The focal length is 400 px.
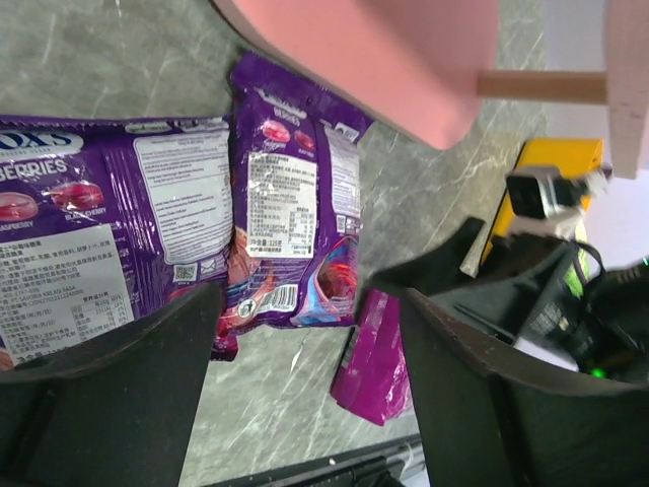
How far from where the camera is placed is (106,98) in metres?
0.183

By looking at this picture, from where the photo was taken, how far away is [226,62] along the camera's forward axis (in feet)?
0.737

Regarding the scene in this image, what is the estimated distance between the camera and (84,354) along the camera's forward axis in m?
0.081

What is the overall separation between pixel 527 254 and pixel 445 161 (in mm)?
235

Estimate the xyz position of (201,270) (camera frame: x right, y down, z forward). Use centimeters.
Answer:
(-6.3, 1.3, 20.4)

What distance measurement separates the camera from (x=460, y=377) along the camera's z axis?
0.272 feet

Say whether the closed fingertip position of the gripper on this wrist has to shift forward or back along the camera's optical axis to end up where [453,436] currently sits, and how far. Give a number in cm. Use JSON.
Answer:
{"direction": "back", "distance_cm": 6.3}

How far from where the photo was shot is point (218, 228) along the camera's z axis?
210 millimetres

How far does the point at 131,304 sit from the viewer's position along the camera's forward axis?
18.3 centimetres

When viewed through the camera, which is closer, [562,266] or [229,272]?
[229,272]

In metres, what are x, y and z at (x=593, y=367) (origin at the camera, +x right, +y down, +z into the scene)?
(0.232, 0.104, 0.336)

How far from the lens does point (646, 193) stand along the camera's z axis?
32.11 inches

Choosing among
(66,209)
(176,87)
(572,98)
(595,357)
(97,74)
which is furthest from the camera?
(572,98)

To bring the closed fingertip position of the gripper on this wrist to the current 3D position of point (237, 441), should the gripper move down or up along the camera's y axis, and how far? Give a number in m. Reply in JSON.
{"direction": "down", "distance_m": 0.150}

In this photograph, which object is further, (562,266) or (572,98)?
(572,98)

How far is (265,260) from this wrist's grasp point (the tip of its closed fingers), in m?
0.081

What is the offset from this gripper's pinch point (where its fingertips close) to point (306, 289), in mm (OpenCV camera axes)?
(-5, 11, 114)

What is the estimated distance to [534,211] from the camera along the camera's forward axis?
0.328 meters

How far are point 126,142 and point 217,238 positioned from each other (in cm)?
6.3

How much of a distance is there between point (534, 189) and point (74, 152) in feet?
1.044

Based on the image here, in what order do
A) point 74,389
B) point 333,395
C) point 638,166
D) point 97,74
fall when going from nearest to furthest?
point 74,389 → point 97,74 → point 638,166 → point 333,395

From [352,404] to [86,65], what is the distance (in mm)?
364

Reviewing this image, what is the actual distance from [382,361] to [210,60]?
0.310 m

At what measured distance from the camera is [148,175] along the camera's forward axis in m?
0.178

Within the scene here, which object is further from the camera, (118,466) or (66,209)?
(66,209)

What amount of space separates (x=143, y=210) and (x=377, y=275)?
21.7cm

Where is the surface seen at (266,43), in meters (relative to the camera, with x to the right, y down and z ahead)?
(-0.031, -0.109, 0.213)
